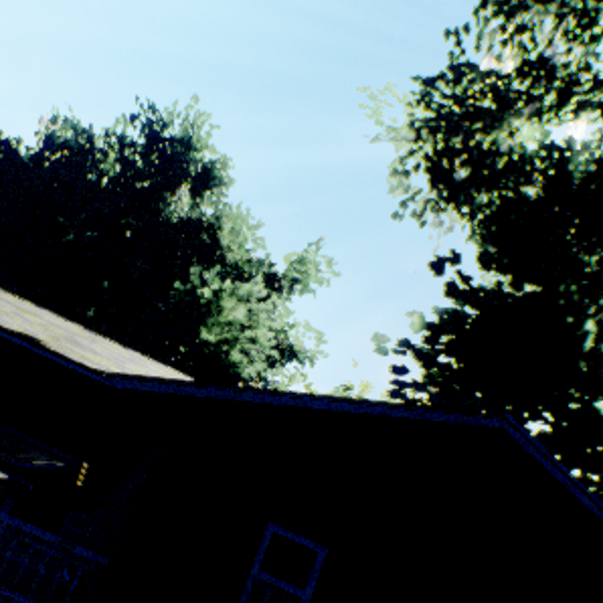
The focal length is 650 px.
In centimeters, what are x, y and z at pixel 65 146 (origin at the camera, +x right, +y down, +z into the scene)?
(-2030, -1287, 5373)

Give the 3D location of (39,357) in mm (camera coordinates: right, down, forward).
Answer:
(-4249, 900, 9761)

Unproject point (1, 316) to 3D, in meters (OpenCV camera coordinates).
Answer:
(-4.94, 0.25, 9.89)

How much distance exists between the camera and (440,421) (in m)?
11.1

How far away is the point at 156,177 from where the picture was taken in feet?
192

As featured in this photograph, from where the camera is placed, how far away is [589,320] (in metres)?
15.3

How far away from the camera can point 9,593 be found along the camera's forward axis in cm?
830

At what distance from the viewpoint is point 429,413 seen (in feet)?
36.1

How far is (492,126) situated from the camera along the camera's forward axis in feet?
63.0

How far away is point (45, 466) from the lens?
28.2 meters

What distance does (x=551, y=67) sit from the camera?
719 inches

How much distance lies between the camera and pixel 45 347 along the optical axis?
9.04 m
